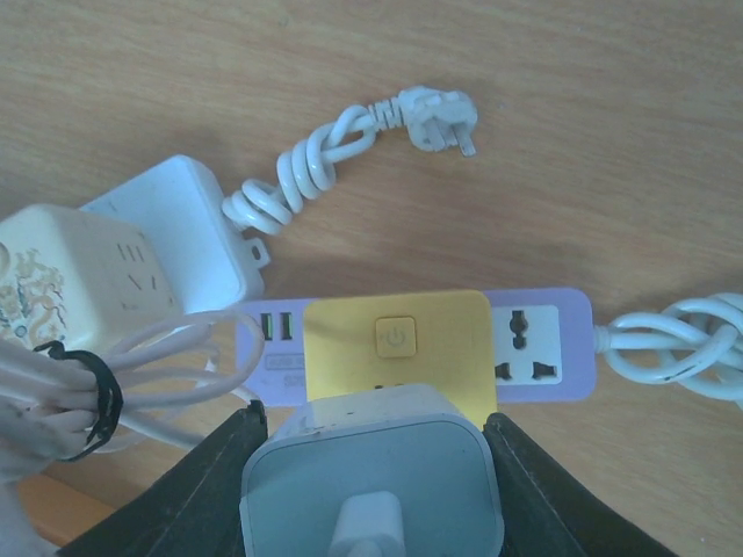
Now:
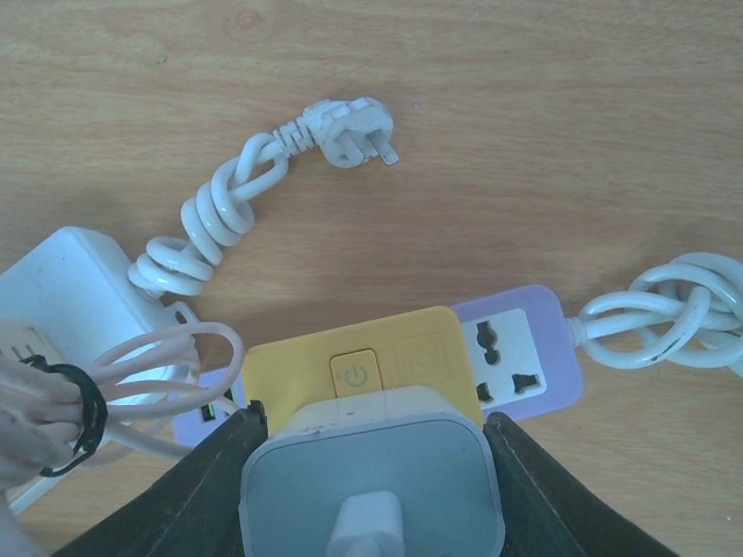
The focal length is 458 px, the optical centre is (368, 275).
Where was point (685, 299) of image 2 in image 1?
[711, 334]
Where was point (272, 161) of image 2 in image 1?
[362, 132]
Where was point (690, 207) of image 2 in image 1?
[741, 251]
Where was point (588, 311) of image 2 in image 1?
[617, 324]
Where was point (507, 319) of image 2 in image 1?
[541, 313]
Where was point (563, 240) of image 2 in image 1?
[610, 257]
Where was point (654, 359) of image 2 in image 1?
[666, 378]
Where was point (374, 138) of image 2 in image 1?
[457, 129]
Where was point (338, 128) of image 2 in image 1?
[427, 114]
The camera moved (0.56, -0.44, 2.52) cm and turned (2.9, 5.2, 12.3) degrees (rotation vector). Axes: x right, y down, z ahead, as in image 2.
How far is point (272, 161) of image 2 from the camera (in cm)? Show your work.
Match in image 1: (362, 132)
Lens distortion: small
Corrected for the turn = (362, 132) rotated by (-2.9, -5.2, -12.3) degrees = (293, 165)
Parallax in x = 293 - 272 = 21 px
Pixels from centre = 293 - 368 = -75 px
Depth = (focal length · move right - pixels from centre · move ahead) / parallax = (458 · 0.56 - (-75) · 2.52) / 21 = (256.48 - (-189)) / 21 = 445.48 / 21 = 21.2 cm
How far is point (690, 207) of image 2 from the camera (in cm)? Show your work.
Match in image 1: (741, 251)
Lens distortion: small
Corrected for the turn = (741, 251) rotated by (-2.9, -5.2, -12.3) degrees = (665, 206)
Parallax in x = 665 - 690 = -25 px
Pixels from centre = 665 - 368 = 297 px
Depth = (focal length · move right - pixels from centre · move ahead) / parallax = (458 · 0.56 - 297 · 2.52) / (-25) = (256.48 - 748.44) / (-25) = -491.96 / (-25) = 19.7 cm
